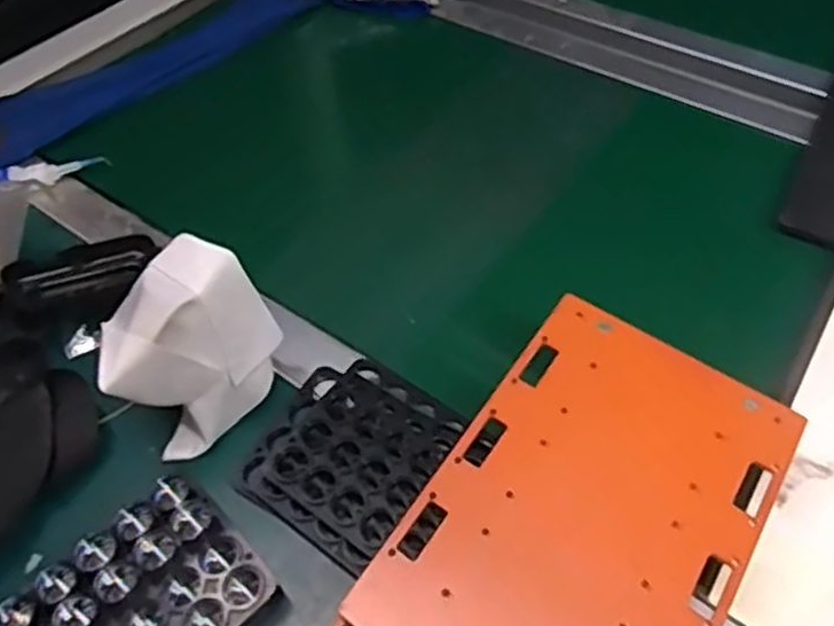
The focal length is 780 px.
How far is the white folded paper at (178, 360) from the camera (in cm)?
49.3
